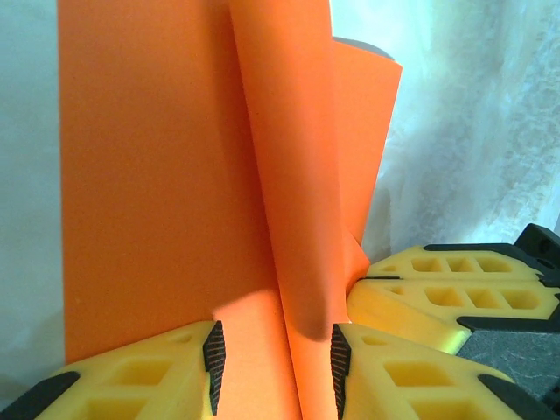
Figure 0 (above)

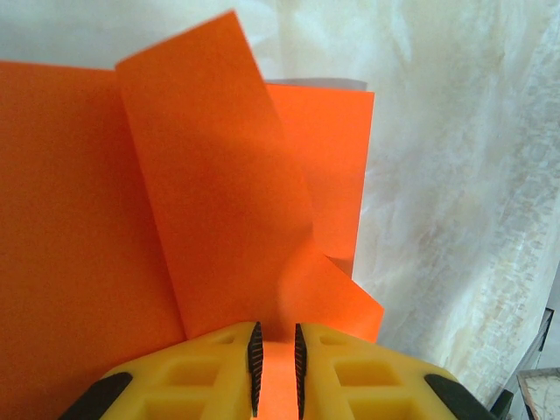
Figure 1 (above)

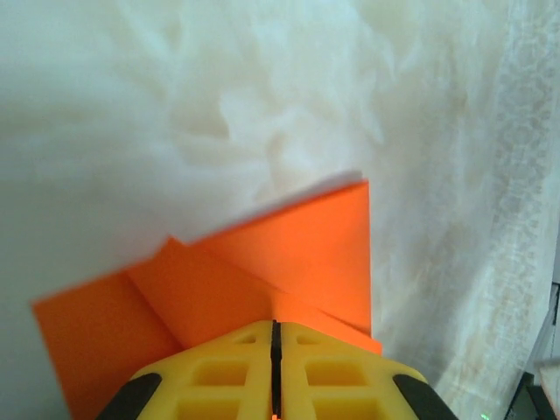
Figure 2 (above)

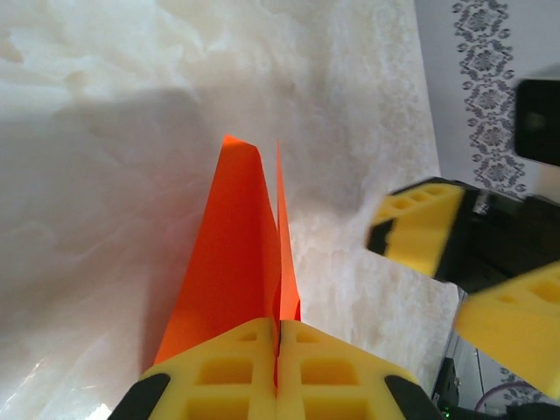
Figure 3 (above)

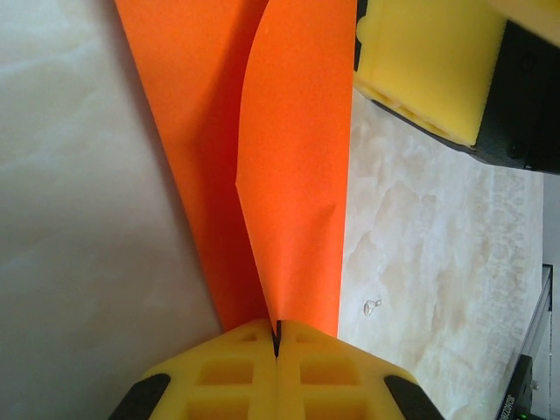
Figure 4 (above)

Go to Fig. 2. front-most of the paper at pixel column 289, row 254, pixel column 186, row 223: Pixel column 186, row 223
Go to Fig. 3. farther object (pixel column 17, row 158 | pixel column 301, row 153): Pixel column 301, row 153
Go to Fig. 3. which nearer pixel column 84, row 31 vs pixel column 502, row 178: Pixel column 84, row 31
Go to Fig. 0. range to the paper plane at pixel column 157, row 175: 0.070 metres
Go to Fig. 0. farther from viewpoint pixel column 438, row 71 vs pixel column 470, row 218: Pixel column 470, row 218
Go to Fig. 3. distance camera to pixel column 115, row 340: 0.119 metres
